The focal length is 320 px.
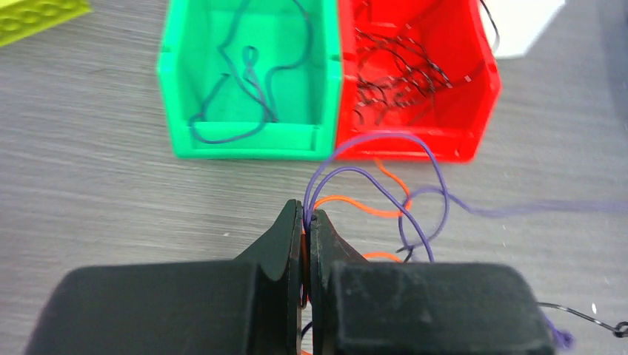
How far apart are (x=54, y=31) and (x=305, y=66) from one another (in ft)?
0.767

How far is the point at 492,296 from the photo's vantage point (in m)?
0.033

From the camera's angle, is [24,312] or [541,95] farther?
[541,95]

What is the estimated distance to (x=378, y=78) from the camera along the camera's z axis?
31.3 centimetres

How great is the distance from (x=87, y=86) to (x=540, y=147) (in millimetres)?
431

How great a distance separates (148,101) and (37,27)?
0.126 meters

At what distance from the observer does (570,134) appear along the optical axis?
328mm

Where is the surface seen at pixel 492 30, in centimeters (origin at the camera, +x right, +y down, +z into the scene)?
(18.0, -14.9, 31.9)

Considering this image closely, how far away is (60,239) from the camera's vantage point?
0.235 metres

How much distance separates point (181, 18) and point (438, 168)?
239 mm

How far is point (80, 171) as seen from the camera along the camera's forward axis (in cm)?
25.3

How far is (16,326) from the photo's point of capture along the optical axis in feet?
0.701

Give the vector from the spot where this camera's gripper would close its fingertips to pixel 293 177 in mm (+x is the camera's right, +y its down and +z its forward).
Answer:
(-14, -19, 125)

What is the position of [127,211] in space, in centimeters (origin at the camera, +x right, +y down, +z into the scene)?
(-14.6, 2.6, 24.8)

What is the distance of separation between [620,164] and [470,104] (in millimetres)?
204

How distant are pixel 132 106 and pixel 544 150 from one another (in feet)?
1.291

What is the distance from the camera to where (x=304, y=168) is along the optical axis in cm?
27.8

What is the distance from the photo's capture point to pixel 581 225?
0.294 m

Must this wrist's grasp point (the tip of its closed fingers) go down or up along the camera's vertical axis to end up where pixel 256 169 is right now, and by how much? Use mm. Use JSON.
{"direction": "up", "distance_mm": 26}

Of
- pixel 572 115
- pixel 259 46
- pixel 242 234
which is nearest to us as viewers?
pixel 242 234

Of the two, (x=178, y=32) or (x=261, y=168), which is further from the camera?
(x=261, y=168)

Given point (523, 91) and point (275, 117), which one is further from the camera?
point (523, 91)

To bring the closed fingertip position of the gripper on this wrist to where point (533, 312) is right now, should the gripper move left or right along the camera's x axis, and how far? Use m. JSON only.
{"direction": "right", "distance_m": 0.025}

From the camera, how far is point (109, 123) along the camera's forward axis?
0.885 feet

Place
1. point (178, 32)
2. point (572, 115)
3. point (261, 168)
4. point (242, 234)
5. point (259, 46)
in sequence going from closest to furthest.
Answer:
point (178, 32) < point (242, 234) < point (261, 168) < point (259, 46) < point (572, 115)

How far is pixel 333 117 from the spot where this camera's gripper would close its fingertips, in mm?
107

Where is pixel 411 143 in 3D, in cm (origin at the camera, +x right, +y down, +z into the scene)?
(7.8, -2.8, 25.6)
